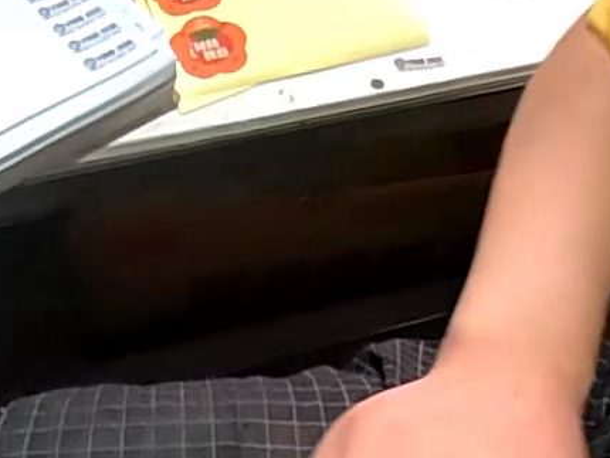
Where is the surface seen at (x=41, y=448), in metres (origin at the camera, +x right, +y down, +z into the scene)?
(-0.128, 0.105, 0.412)

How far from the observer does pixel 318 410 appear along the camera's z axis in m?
0.459

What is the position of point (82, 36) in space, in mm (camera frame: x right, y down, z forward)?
(-148, -128, 536)

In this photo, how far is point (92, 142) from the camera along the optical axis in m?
0.522

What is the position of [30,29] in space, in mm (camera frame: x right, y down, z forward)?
(-184, -134, 538)

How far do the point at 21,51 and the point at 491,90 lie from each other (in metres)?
0.337

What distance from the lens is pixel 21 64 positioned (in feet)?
1.712

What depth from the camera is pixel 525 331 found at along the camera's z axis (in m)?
0.351

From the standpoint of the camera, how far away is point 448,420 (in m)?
0.300

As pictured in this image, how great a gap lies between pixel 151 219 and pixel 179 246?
6.7 centimetres

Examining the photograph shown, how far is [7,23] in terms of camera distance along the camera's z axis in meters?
0.541

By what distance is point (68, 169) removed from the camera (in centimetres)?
52.8

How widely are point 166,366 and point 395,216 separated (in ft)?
1.073

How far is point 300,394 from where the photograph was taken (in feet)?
1.550

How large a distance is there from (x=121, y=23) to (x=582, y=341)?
0.353 metres

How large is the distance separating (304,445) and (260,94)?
242 millimetres

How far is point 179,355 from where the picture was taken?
3.288 ft

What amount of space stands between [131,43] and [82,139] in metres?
0.074
